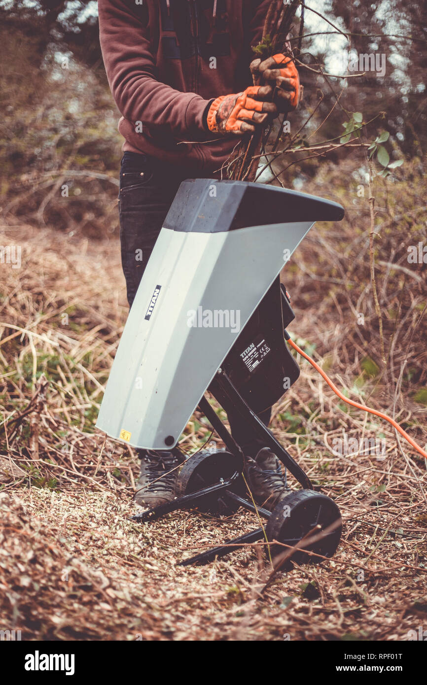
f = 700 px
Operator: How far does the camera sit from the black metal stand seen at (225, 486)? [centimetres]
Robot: I'd say 190.5 centimetres.
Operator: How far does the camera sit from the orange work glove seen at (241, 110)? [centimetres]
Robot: I'd say 162.3 centimetres.
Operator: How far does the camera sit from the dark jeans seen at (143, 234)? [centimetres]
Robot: I'd say 199.2 centimetres.
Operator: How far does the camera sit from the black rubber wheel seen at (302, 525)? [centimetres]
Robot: I'd say 174.2 centimetres.
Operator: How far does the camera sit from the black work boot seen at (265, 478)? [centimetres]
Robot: I'd say 197.2 centimetres.
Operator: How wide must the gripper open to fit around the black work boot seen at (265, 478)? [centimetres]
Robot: About 10.2 centimetres across.
